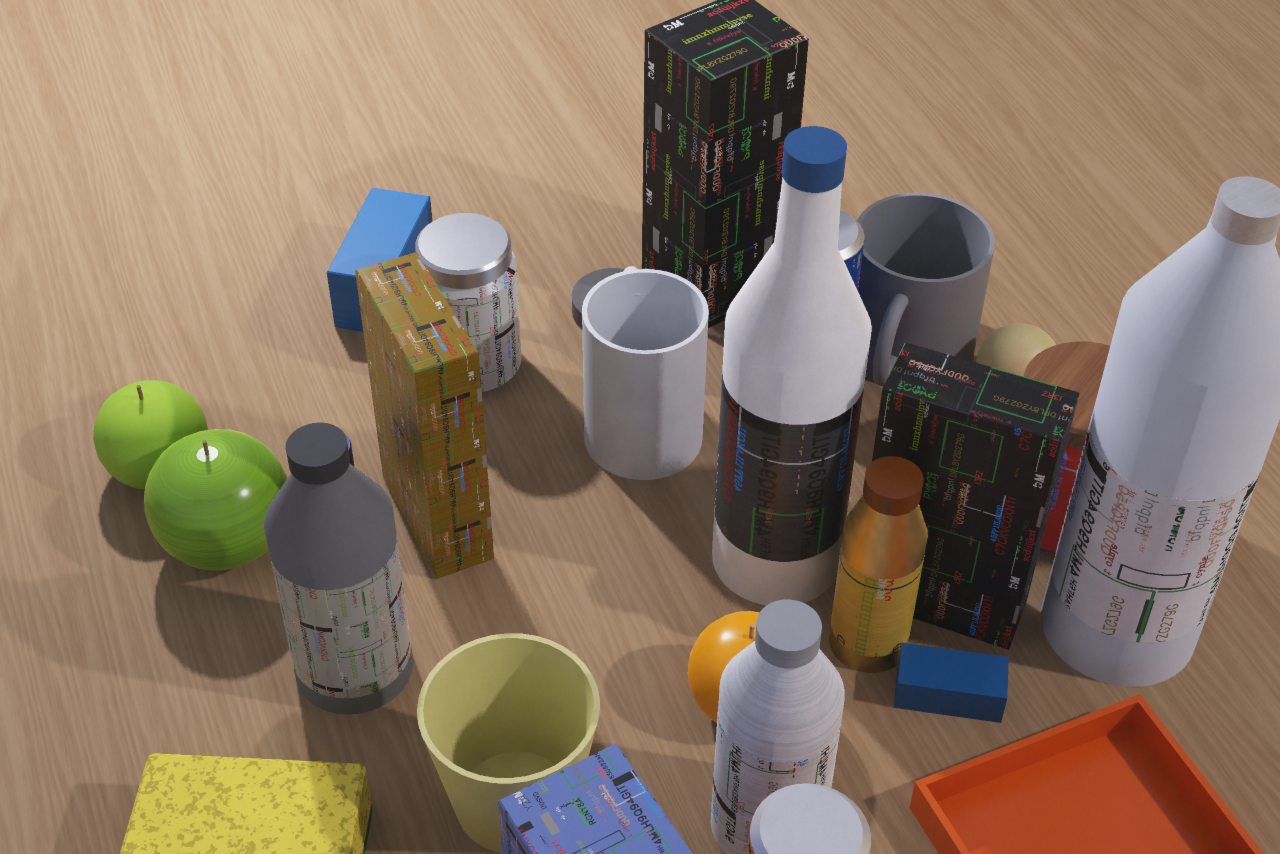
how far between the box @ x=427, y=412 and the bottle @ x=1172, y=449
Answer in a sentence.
They're about 38 cm apart.
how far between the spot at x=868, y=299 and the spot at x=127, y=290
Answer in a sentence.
They're about 50 cm apart.
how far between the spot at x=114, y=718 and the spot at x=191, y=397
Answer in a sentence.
They're about 21 cm apart.
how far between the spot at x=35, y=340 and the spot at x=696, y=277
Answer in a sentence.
They're about 44 cm apart.
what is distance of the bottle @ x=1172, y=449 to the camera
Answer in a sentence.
I'd say 88 cm.
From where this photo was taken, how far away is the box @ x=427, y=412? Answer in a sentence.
The depth is 97 cm.
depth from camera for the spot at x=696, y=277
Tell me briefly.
Roughly 119 cm from the viewpoint.
